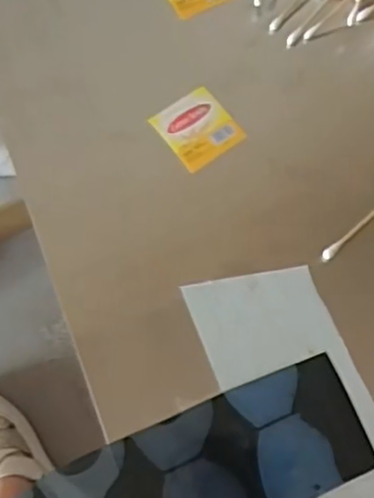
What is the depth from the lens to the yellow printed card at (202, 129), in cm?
36.4
